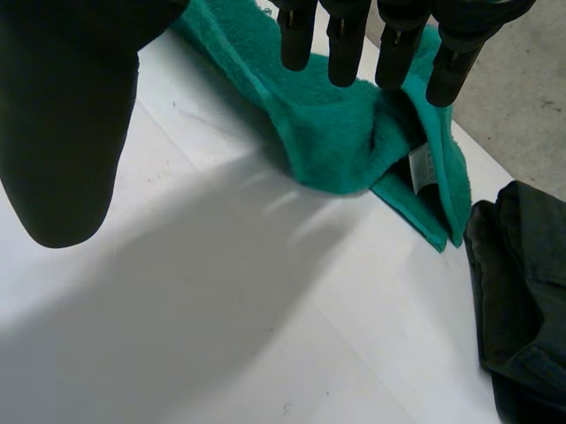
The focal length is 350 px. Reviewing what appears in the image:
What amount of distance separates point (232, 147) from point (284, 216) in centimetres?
6.0

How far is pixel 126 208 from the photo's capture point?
172 mm

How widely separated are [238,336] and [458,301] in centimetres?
18.6

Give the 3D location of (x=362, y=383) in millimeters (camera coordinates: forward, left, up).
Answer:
(183, -43, -92)

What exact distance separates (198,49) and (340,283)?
21.7cm

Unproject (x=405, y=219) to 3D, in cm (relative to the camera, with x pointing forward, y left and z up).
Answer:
(29.3, -10.6, -0.9)

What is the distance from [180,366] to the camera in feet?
0.482

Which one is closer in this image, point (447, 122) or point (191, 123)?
point (191, 123)

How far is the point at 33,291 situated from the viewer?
0.136 meters

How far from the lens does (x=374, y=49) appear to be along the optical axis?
61.0cm

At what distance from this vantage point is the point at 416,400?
19.3cm

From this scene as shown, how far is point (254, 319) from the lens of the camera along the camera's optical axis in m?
0.173

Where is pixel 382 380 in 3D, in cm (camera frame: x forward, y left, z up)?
(19.0, -5.6, -9.4)

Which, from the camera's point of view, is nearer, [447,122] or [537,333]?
[537,333]

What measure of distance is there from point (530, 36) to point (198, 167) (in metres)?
0.566

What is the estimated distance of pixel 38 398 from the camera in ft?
0.399

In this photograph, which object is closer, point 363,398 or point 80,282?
point 80,282

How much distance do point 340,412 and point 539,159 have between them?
58.2 cm

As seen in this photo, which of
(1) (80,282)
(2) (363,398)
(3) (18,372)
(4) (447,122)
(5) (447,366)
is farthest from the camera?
(4) (447,122)

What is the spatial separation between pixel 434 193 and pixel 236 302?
0.798 ft

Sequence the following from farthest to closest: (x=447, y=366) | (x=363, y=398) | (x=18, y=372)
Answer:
(x=447, y=366)
(x=363, y=398)
(x=18, y=372)

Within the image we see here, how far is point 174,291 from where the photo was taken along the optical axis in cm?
16.2

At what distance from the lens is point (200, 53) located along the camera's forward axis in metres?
0.284
